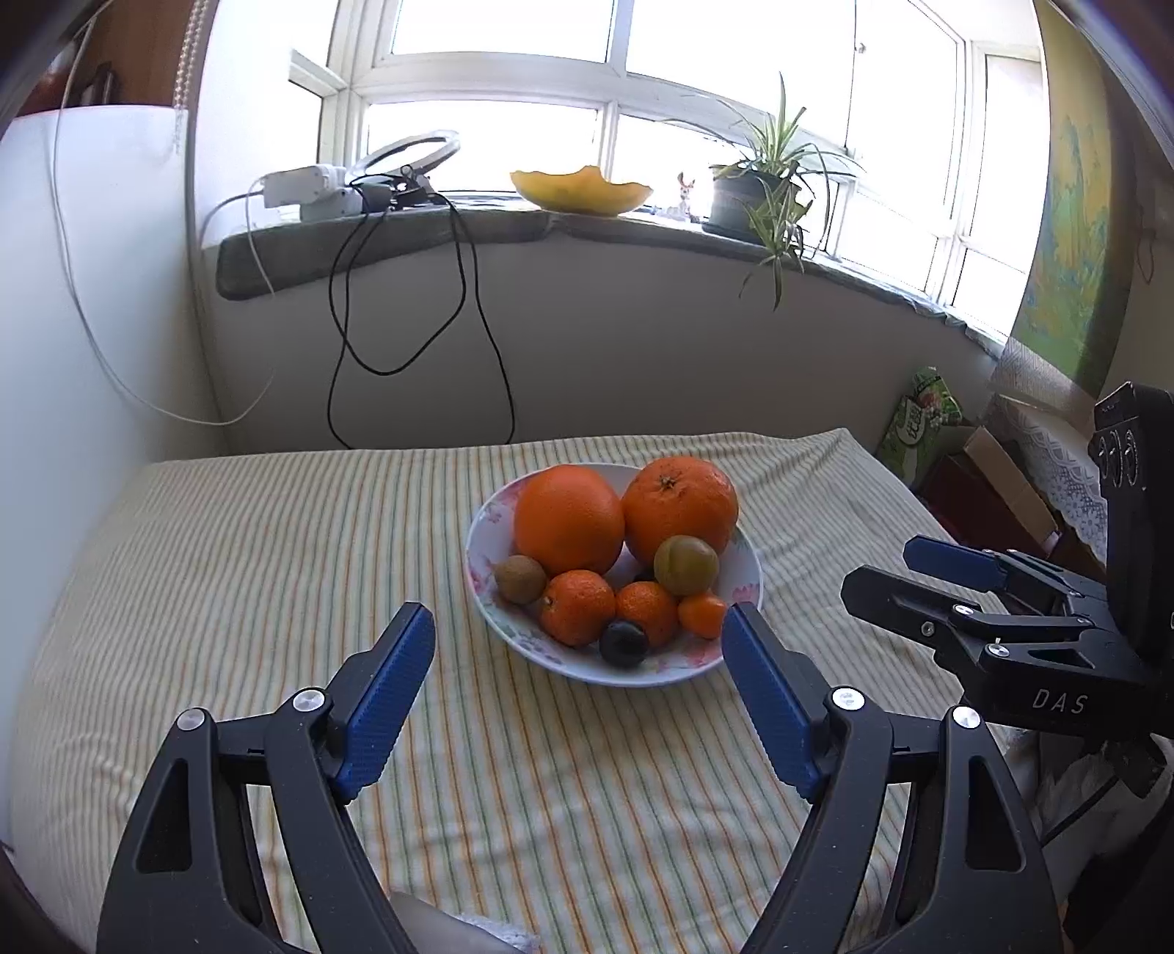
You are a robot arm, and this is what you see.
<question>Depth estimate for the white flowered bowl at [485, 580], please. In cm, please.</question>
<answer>Roughly 23.5 centimetres.</answer>
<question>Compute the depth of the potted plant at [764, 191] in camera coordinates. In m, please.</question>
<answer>The camera is 0.437 metres from the potted plant at [764, 191].</answer>
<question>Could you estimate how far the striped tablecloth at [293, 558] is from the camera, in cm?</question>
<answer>About 26.0 centimetres from the camera.</answer>
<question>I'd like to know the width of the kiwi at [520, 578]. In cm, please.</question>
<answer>I'd estimate 2.6 centimetres.</answer>
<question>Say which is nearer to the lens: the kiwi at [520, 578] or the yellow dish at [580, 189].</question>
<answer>Looks like the kiwi.</answer>
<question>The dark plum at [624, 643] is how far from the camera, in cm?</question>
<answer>Roughly 20.2 centimetres.</answer>
